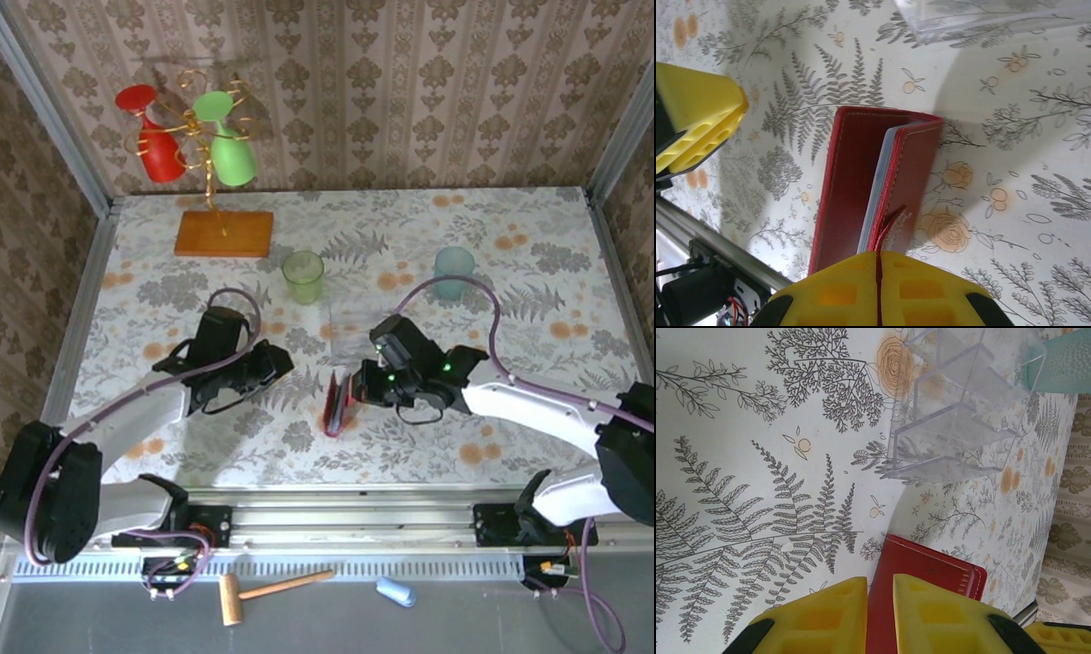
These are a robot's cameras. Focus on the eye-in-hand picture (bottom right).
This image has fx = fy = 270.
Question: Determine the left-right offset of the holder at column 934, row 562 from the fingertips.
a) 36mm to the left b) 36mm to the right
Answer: b

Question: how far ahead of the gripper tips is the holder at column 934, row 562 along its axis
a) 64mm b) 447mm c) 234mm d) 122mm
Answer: a

